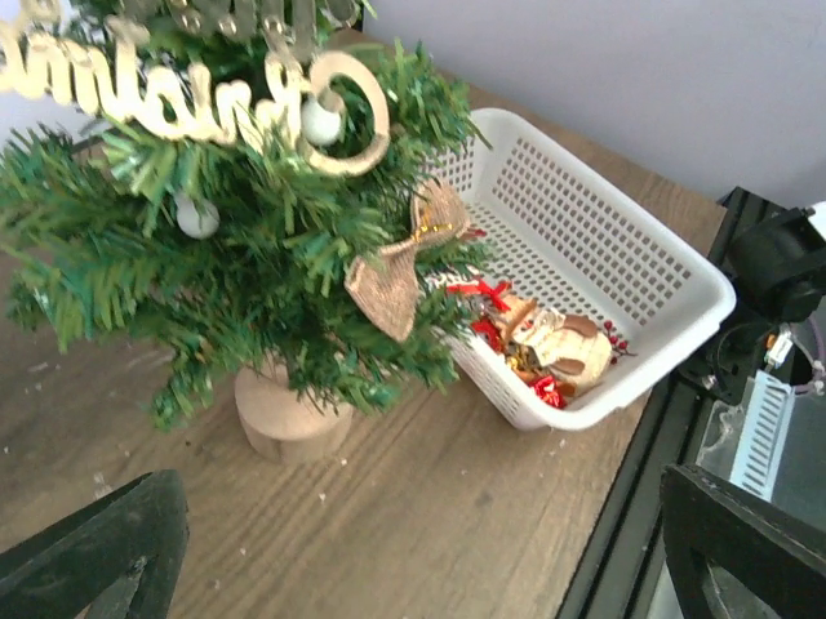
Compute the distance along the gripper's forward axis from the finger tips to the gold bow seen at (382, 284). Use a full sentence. Along the gripper's pointing direction, the gold bow seen at (382, 284) lies ahead of the fingertips by 14.4cm.
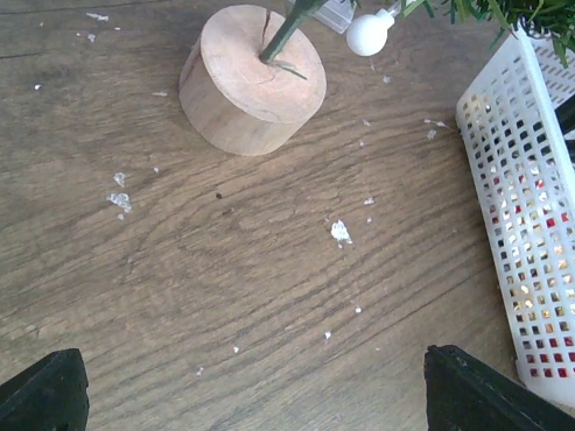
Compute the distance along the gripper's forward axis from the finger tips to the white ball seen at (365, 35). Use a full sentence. Along the gripper's pointing direction, the white ball seen at (365, 35) lies ahead of the fingertips by 11.4cm.
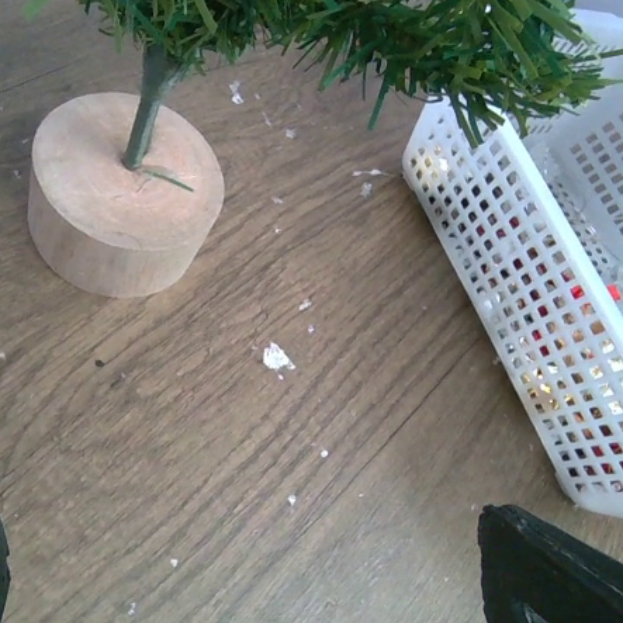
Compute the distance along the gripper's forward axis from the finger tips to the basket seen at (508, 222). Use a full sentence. Along the gripper's pointing direction, the basket seen at (508, 222) lies ahead of the fingertips by 24.5cm.
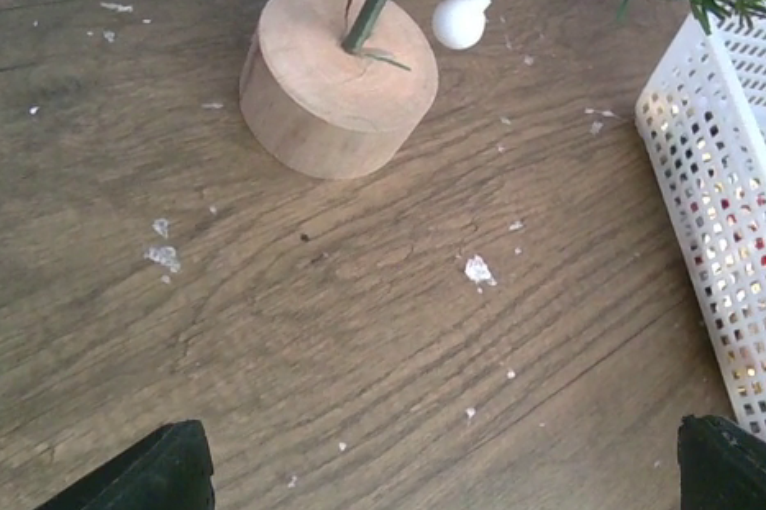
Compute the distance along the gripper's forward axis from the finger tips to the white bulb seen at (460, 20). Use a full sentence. Along the gripper's pointing direction, the white bulb seen at (460, 20) lies ahead of the fingertips by 12.3cm.
